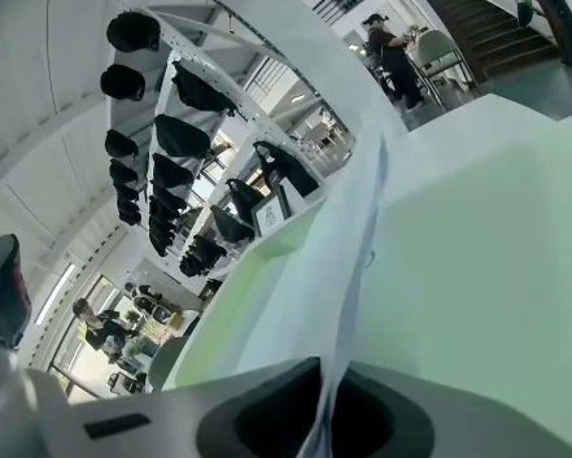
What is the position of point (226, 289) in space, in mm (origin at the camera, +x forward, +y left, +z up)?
(303, 97, -95)

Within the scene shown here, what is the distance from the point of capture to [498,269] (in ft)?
0.26

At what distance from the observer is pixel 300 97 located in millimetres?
5659

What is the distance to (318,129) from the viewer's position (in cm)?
460.1

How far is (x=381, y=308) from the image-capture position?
0.13 metres

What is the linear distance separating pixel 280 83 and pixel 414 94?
4651mm

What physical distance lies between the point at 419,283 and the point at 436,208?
0.09m

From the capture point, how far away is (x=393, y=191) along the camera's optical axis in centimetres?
24.3

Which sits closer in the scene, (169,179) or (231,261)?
(169,179)

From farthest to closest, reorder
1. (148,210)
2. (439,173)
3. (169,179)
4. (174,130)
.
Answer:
(148,210)
(169,179)
(174,130)
(439,173)

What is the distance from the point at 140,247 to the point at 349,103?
5095 mm

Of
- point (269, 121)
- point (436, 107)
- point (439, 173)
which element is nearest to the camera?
point (439, 173)

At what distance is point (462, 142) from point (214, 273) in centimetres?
193.5

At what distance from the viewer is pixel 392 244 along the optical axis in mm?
174

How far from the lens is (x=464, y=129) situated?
8.35 inches

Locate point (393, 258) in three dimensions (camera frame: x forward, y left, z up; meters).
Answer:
(0.159, -0.097, -0.025)

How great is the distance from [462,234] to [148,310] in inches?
172.95

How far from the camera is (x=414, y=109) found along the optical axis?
2209mm

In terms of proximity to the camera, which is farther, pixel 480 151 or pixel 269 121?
pixel 269 121

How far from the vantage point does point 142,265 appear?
406.0 centimetres

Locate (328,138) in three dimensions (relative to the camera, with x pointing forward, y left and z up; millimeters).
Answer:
(4624, -985, 2254)

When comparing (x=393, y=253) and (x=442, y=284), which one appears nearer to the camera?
(x=442, y=284)

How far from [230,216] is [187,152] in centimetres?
35.9
